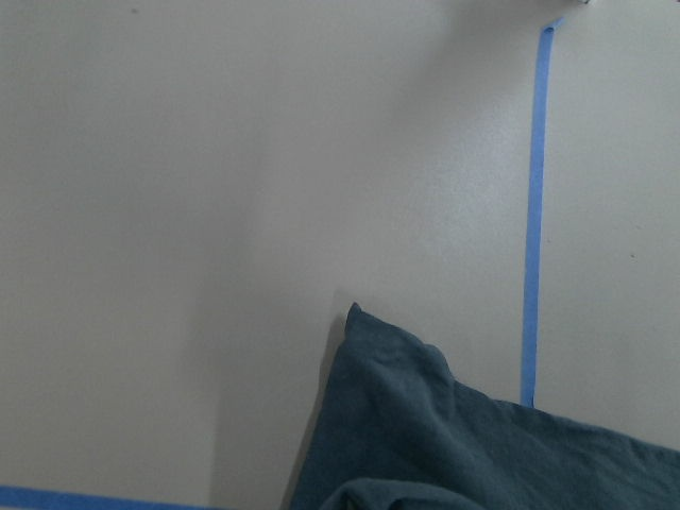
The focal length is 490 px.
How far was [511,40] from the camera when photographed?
35.6 cm

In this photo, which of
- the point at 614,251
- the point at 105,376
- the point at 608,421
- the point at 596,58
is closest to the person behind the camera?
the point at 105,376

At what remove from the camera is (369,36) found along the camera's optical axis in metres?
0.338

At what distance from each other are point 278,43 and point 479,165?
156 millimetres

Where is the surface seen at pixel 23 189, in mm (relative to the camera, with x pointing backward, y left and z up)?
(-282, 181, 39)

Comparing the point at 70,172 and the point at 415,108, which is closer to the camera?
the point at 70,172

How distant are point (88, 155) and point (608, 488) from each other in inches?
14.35

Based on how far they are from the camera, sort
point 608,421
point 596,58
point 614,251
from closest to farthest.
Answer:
point 608,421 < point 614,251 < point 596,58

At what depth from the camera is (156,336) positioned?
27.8 centimetres

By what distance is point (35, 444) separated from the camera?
25.7cm

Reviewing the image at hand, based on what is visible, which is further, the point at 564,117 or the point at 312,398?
the point at 564,117

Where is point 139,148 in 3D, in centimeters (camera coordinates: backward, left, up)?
(-29.8, 12.1, 6.6)

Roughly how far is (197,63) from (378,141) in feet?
0.413

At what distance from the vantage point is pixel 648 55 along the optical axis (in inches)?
14.74

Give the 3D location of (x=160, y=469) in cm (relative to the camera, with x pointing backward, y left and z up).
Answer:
(-26.5, 9.6, -11.3)

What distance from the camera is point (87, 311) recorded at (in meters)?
0.275

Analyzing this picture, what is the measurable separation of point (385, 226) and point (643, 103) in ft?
0.735

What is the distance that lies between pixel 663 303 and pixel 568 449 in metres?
0.125

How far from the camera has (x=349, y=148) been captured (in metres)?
0.320

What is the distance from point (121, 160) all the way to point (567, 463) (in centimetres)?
32.0

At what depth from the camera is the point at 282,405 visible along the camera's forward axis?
11.10 inches

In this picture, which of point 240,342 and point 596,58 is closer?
point 240,342

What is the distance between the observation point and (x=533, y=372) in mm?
311
